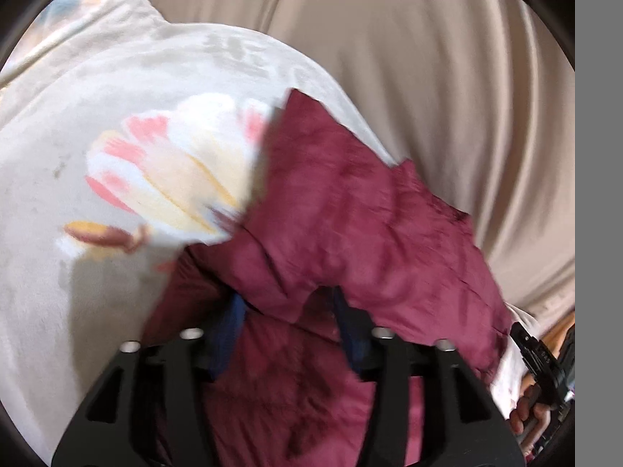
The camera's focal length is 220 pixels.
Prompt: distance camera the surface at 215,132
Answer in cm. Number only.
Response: 17.0

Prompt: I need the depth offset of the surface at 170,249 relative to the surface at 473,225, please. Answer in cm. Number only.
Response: -20.3

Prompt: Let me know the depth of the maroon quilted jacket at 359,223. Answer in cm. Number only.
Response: 15.7

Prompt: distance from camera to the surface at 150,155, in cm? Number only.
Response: 13.9

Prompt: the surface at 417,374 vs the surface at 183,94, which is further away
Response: surface at 183,94

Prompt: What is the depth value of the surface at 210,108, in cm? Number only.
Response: 17.3

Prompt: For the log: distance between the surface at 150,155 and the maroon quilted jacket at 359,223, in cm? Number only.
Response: 16.8

